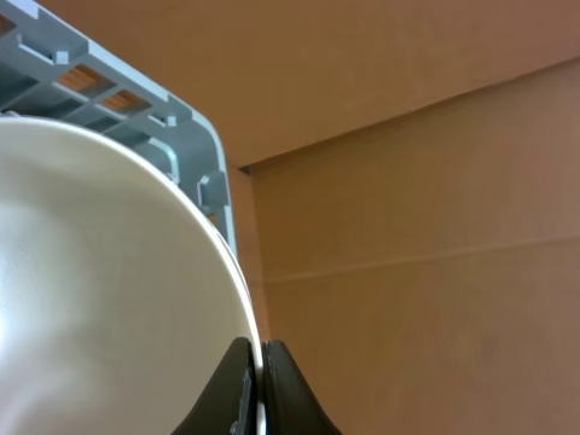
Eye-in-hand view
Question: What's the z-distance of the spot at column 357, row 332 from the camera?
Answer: 52.6 centimeters

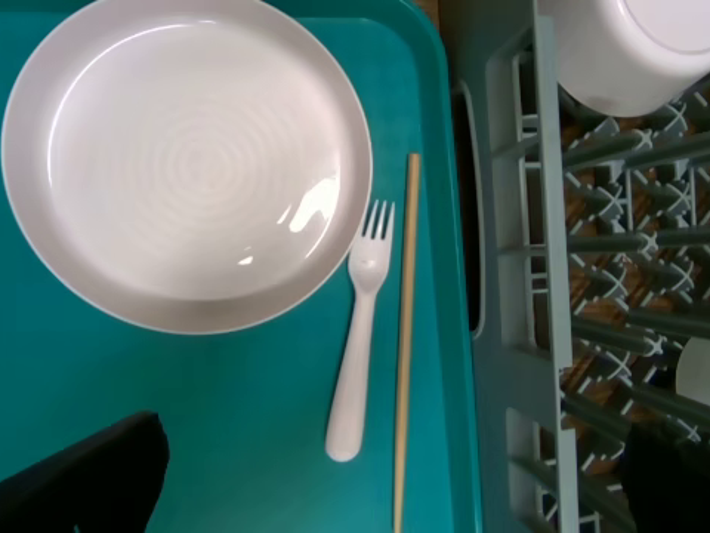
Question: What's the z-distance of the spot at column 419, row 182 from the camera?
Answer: 29.9 centimeters

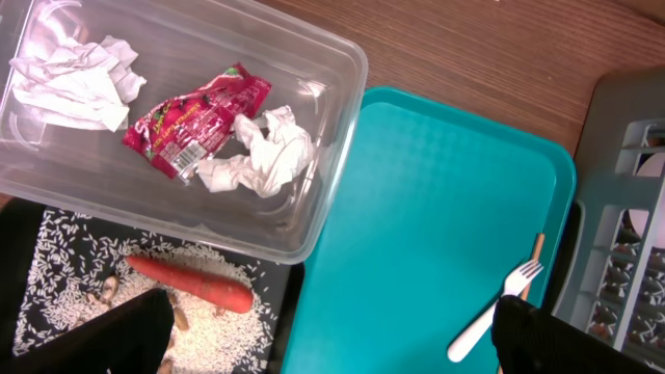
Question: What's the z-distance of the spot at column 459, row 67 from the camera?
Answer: 39.4 centimeters

